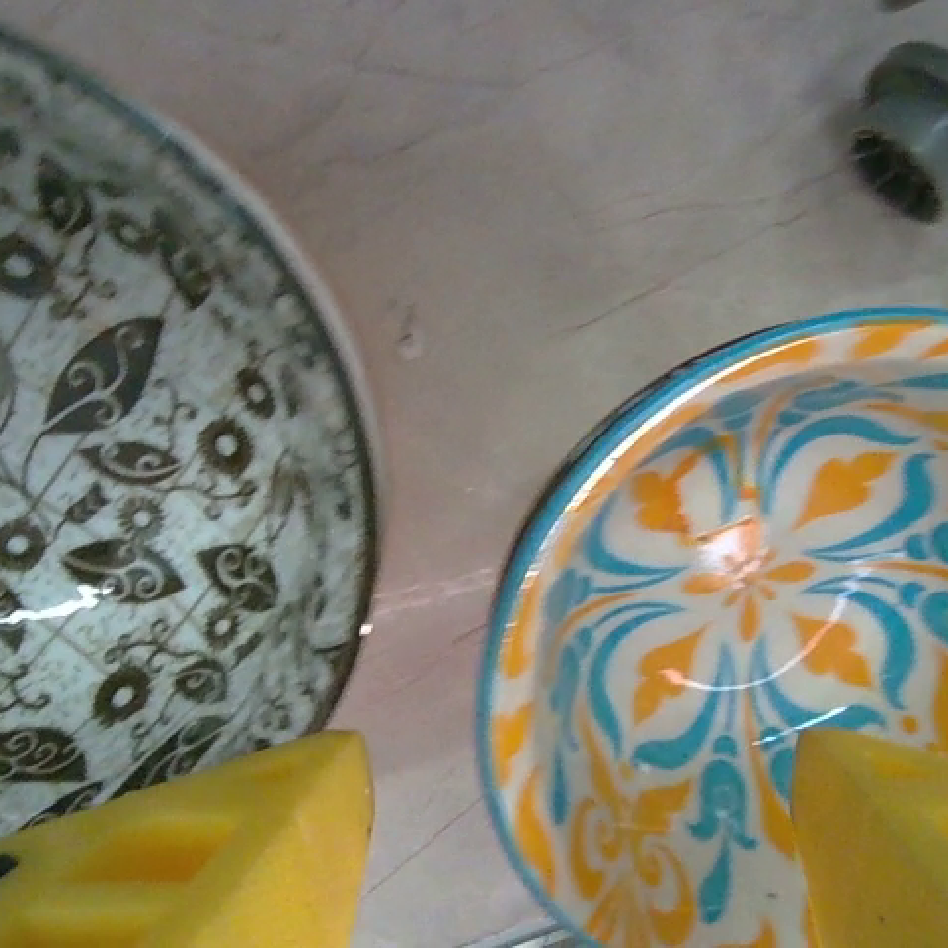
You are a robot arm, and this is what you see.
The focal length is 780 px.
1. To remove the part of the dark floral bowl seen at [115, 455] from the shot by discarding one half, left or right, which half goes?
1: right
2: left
2
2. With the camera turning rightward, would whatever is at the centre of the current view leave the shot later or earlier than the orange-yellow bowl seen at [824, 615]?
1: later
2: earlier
2
